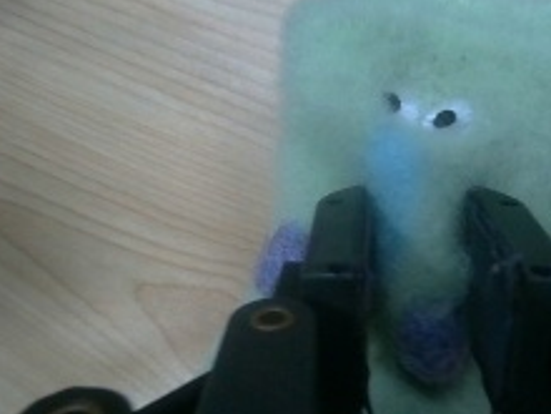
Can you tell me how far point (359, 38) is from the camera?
3.69 inches

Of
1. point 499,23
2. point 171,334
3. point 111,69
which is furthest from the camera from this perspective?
point 111,69

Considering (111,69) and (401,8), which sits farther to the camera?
(111,69)

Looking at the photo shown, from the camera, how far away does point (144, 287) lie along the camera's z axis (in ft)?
0.509

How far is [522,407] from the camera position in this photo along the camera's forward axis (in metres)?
0.073

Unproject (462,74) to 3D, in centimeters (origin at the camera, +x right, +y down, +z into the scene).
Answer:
(3.1, -2.2, 8.6)

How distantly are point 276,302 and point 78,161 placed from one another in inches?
4.63

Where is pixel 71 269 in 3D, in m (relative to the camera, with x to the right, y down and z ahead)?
(-0.056, 0.018, 0.162)

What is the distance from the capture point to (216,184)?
0.160 m

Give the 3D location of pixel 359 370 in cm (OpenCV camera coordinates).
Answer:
(1.2, 2.2, 7.4)

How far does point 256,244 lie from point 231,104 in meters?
0.045

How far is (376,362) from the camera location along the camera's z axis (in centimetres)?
9.2

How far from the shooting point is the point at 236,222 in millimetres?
154

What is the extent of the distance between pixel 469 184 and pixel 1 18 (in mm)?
176

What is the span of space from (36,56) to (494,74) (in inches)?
6.15

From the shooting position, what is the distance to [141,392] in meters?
0.146

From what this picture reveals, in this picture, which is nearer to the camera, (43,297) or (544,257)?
(544,257)

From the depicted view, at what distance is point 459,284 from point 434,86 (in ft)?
0.110

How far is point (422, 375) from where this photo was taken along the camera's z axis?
0.289ft

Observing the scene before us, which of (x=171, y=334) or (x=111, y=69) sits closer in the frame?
(x=171, y=334)

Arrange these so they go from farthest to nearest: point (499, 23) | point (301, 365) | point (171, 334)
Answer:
point (171, 334), point (499, 23), point (301, 365)

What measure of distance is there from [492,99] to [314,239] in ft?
0.121

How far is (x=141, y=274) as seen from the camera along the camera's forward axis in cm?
15.7
